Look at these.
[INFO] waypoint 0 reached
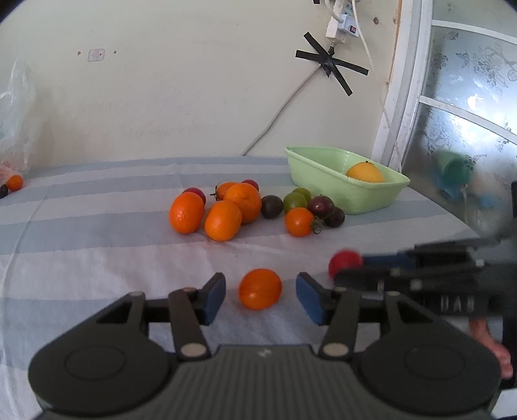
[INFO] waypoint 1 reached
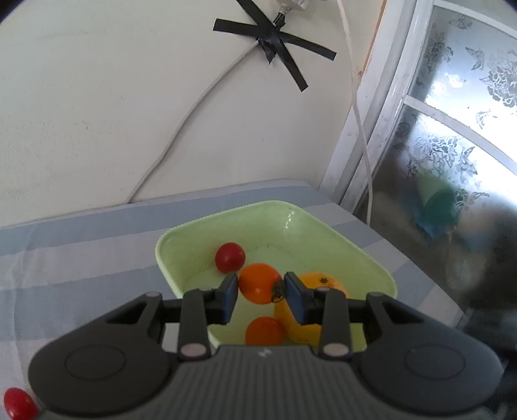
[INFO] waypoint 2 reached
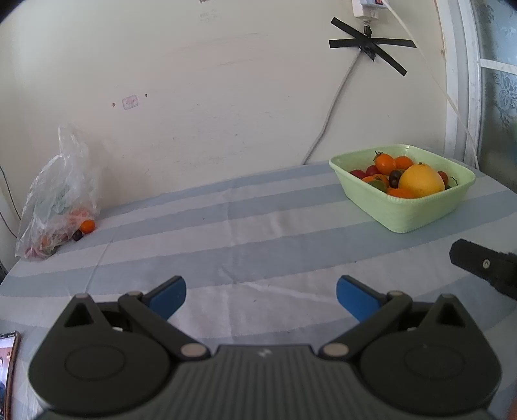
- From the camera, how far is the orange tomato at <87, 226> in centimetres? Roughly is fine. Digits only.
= 39
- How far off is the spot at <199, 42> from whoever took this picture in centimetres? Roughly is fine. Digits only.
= 34
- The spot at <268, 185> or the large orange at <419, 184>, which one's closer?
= large orange at <419, 184>
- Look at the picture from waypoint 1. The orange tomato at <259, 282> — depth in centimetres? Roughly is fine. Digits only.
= 14
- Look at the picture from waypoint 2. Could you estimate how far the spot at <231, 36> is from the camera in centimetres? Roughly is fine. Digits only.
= 34
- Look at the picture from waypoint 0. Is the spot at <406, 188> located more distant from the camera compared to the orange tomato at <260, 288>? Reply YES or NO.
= YES
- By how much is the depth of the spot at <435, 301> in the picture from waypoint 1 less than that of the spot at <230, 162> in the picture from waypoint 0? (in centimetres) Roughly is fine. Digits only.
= 18
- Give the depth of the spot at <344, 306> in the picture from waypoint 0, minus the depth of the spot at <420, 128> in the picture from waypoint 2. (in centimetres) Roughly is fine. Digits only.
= -38
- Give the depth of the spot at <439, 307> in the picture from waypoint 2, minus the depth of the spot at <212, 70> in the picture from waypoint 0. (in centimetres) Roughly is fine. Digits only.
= -32
